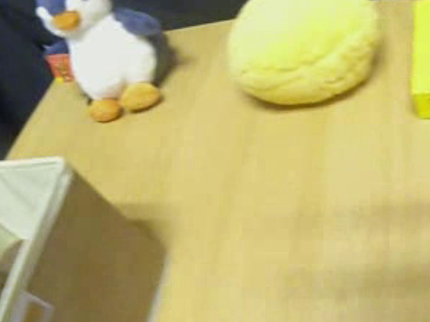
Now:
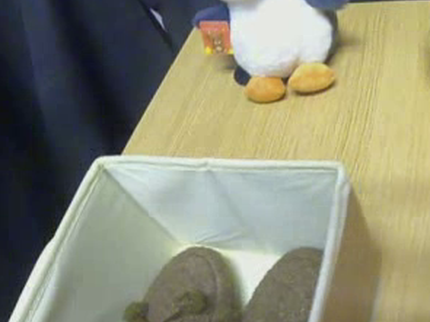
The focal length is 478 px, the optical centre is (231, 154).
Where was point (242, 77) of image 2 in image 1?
[89, 102]
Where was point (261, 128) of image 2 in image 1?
[99, 144]
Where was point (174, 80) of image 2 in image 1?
[42, 109]
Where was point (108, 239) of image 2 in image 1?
out of view
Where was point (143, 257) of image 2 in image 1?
out of view
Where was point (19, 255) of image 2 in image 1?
out of view
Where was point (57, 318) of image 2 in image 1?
out of view
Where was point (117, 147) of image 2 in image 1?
hidden
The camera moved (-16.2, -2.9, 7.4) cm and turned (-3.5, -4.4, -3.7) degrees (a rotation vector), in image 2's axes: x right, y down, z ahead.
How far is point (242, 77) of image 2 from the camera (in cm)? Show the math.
Match in image 1: (89, 102)
Lens distortion: too large to triangulate
Estimated depth ≈ 61.2 cm
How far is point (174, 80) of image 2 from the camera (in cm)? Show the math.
Match in image 1: (42, 109)
Lens distortion: too large to triangulate
Estimated depth ≈ 69.1 cm
